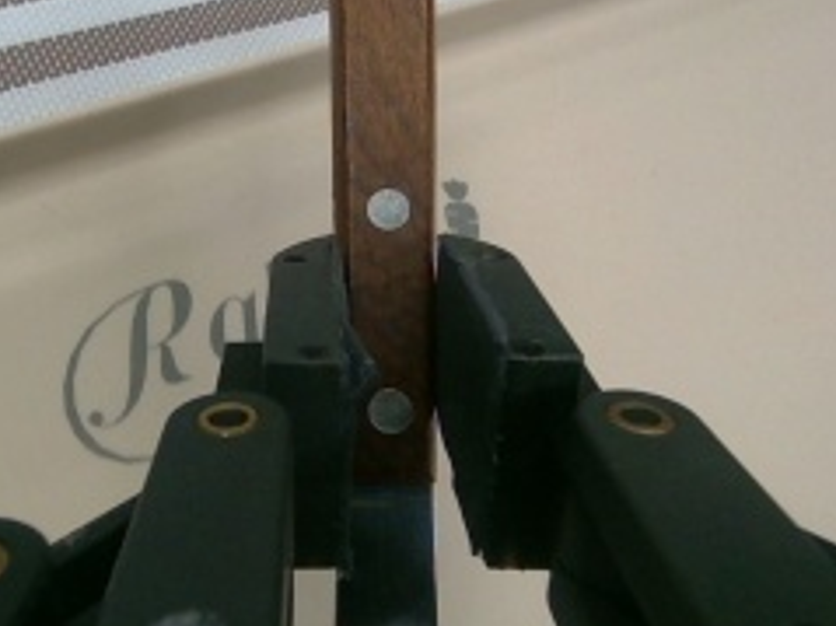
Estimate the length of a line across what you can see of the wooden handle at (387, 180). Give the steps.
Physical span ≈ 1.2 cm
Edge pixels: (337, 180), (431, 180)
Span in pixels = 431 - 337 = 94 px
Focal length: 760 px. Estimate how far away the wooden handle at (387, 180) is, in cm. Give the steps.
Depth = focal length · physical span / span in pixels = 760 · 1.2 / 94 = 9.7 cm
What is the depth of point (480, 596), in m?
0.144
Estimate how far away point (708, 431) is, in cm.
7.1
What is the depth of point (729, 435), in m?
0.172
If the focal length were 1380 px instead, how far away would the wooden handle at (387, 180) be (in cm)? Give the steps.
Depth = focal length · physical span / span in pixels = 1380 · 1.2 / 94 = 17.6 cm
